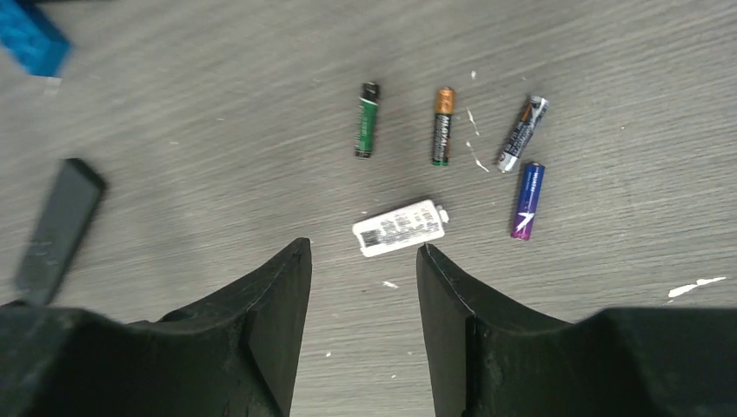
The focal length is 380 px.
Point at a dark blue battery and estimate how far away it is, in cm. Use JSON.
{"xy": [526, 213], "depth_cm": 20.6}
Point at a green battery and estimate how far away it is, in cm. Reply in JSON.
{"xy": [369, 89], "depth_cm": 21.8}
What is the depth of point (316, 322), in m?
0.27
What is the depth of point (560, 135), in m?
0.20
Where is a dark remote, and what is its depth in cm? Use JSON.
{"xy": [77, 190], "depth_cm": 28.7}
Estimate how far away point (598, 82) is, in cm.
19.1
